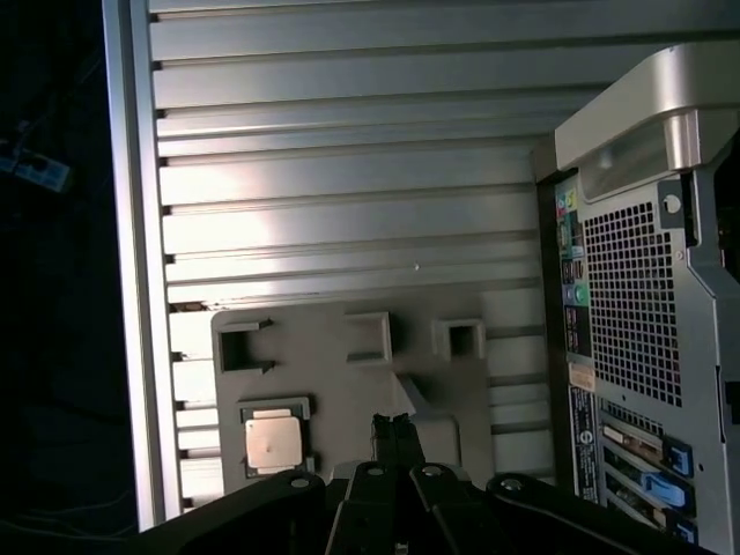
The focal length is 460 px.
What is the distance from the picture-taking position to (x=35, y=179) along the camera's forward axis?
46.69 inches

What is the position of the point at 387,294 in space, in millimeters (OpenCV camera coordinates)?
(17, 7, 375)

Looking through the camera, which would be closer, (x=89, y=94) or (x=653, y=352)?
(x=653, y=352)

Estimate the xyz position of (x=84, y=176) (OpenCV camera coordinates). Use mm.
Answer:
(-742, -288, 1191)

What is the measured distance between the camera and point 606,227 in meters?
0.294

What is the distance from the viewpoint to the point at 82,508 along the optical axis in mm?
1195

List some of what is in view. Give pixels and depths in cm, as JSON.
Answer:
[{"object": "grey fixture plate", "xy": [348, 387], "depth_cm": 36.8}, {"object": "ribbed table", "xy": [348, 174], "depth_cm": 37.5}, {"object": "computer case", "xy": [636, 301], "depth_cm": 26.8}]

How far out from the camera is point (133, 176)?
0.372m

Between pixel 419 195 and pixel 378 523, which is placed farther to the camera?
pixel 419 195

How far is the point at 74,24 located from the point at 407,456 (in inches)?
59.54

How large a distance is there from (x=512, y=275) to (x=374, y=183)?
0.137 meters

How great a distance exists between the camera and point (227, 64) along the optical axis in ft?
1.227

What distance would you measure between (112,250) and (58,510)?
70.1 centimetres

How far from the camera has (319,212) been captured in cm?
37.4

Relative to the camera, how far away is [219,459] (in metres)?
0.371

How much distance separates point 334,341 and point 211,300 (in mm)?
107

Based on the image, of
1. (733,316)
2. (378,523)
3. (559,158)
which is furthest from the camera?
(559,158)

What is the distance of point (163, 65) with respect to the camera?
37.4 cm
